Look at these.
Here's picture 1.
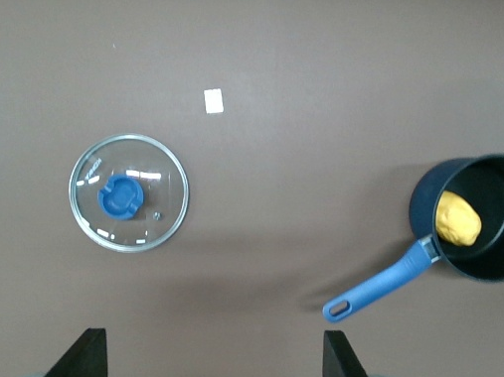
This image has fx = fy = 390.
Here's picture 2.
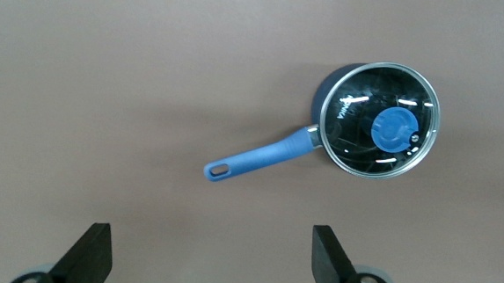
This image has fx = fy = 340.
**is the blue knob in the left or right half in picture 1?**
Left

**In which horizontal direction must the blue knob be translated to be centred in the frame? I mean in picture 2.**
Left

